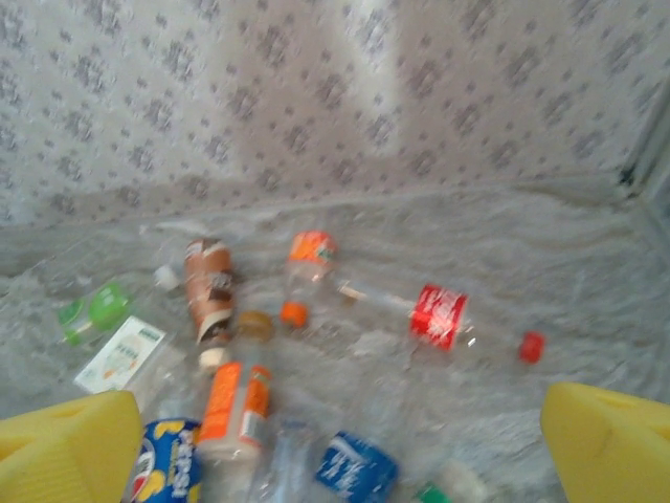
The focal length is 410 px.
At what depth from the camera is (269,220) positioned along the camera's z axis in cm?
61.7

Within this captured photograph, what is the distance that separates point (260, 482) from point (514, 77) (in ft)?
1.758

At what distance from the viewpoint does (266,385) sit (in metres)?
0.415

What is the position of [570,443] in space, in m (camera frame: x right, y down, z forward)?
(0.048, 0.040, 0.084)

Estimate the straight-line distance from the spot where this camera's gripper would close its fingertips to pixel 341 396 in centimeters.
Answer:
36.0

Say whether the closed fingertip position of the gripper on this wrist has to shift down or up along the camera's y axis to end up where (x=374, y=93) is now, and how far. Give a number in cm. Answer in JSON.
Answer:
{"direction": "up", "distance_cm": 23.5}

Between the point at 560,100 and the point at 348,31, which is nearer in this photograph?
the point at 348,31

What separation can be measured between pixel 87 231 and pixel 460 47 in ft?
2.028

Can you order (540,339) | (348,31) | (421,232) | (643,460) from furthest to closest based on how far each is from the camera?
(421,232), (348,31), (540,339), (643,460)

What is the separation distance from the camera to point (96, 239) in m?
0.647

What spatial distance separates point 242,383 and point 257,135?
332 mm

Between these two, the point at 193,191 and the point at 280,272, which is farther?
the point at 193,191

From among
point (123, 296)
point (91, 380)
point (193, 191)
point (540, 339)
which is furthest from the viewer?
point (193, 191)

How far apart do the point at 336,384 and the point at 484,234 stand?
0.276 m

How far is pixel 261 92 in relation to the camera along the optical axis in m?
0.514

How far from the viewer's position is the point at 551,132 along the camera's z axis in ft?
1.828

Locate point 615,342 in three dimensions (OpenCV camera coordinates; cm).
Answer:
(29.4, 9.5, 42.7)

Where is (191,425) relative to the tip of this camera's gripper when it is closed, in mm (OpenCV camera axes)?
(-140, 131, 295)

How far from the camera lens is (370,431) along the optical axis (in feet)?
1.336

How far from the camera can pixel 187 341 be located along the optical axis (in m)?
0.504

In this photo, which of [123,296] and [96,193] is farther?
[96,193]

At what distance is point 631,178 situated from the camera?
0.586 m

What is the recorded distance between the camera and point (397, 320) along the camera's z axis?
18.93 inches

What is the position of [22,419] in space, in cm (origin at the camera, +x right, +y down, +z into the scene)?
(-5.9, 3.2, 7.6)

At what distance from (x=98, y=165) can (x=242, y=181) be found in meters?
0.211

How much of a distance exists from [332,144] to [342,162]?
1.40 inches

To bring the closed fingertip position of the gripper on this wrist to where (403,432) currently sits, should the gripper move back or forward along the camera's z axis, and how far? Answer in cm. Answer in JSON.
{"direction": "forward", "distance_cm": 30.9}
